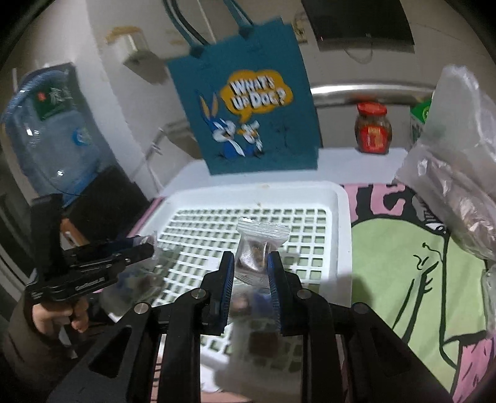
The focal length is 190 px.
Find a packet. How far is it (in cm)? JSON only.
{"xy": [260, 238], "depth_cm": 14.3}
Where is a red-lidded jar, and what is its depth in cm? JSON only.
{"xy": [372, 126], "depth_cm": 28.9}
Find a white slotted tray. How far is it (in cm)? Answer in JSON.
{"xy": [195, 223], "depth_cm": 30.7}
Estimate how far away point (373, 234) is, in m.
0.198
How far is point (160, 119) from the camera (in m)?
0.499
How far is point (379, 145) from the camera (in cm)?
30.5
